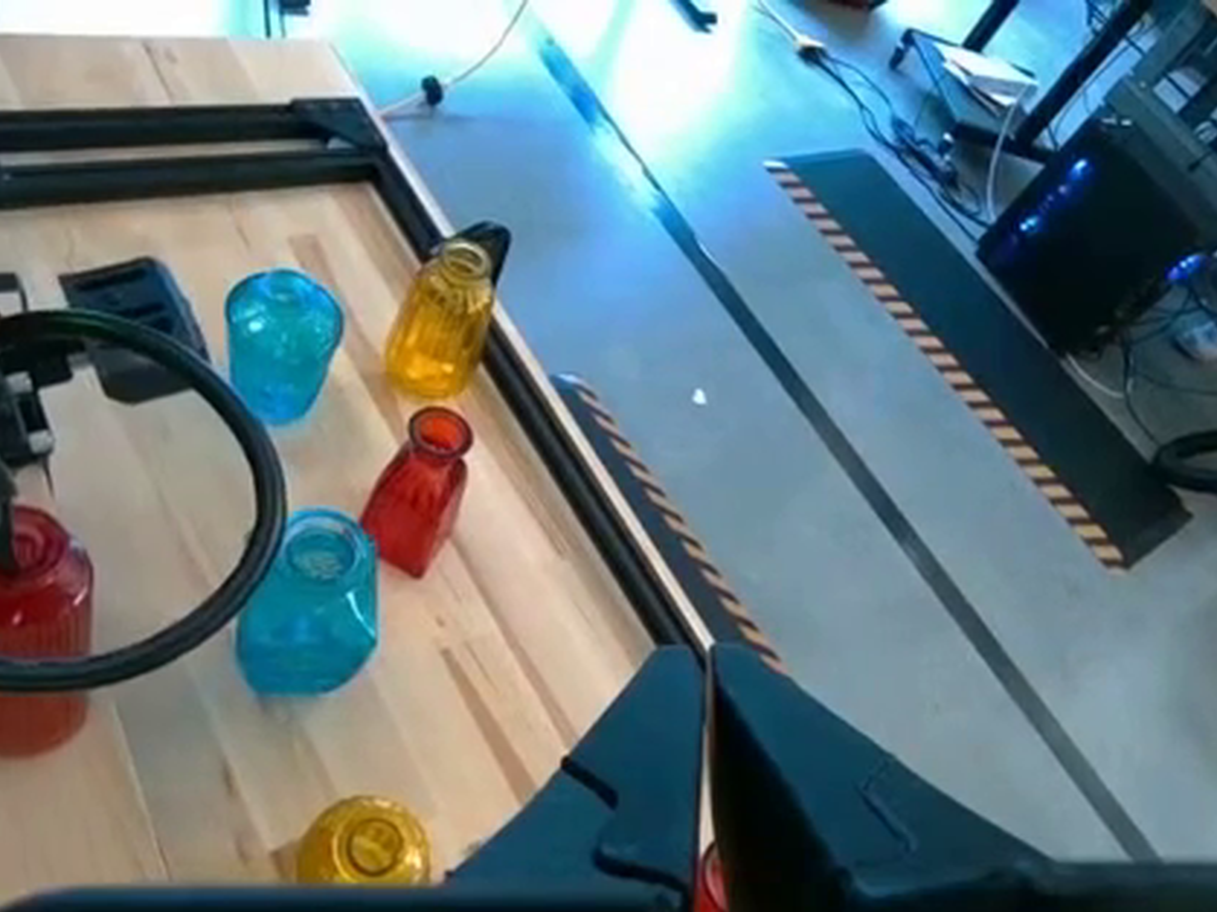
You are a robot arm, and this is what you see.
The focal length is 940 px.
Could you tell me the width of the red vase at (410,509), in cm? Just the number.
4.4
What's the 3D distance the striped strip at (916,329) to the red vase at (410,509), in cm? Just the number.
228.9
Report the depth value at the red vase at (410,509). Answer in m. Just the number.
0.558
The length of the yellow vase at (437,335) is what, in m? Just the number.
0.115
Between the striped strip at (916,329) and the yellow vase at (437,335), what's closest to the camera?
yellow vase
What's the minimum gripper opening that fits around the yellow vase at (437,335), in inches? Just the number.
2.2
